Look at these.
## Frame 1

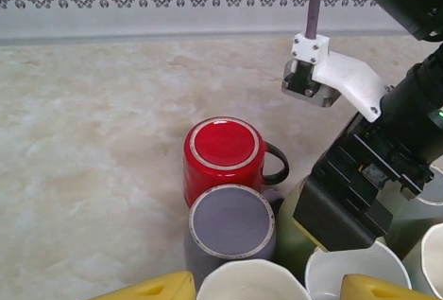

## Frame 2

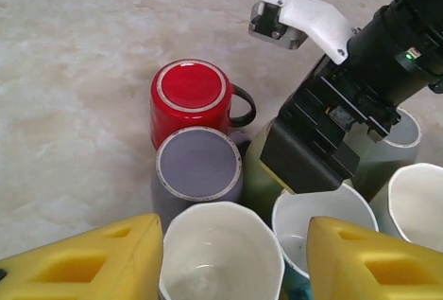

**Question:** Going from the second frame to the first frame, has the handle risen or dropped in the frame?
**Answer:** dropped

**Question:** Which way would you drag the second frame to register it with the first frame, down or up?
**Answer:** down

